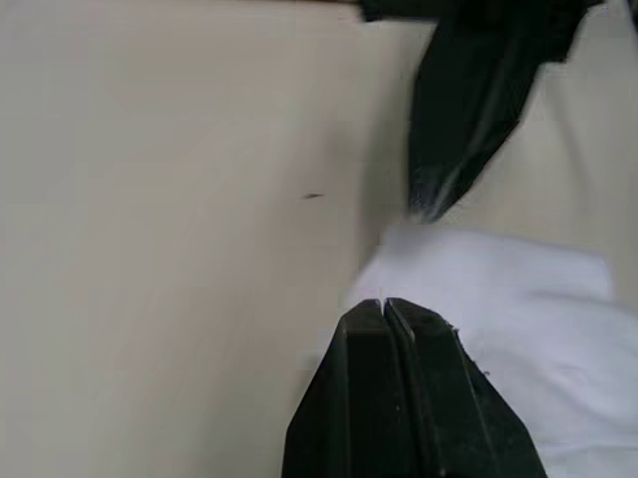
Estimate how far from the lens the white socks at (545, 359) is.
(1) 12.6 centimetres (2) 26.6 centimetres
1

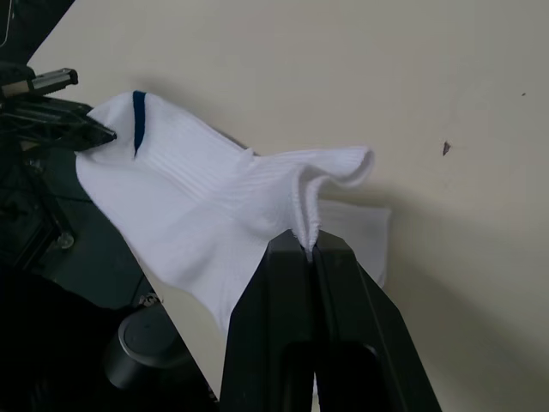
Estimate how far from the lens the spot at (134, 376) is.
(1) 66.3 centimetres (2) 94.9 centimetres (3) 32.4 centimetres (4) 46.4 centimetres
3

